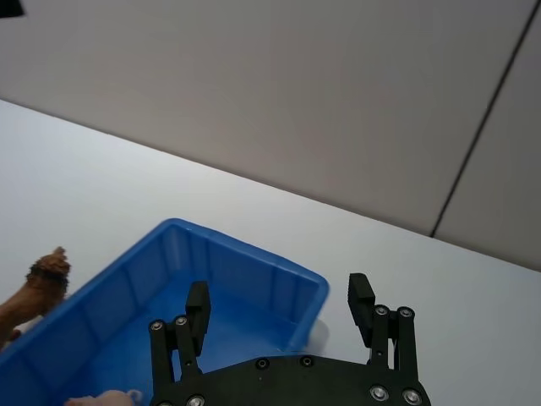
Judging from the image, how far is the brown doll located at column 34, row 292 from point column 108, row 305? Roughly is fine.
7 cm
Can you tell how far point column 94, row 88 is from the camera? Roughly is fine.
60 cm
So how far away from us is point column 100, row 270 in this picture? Roughly is fine.
38 cm
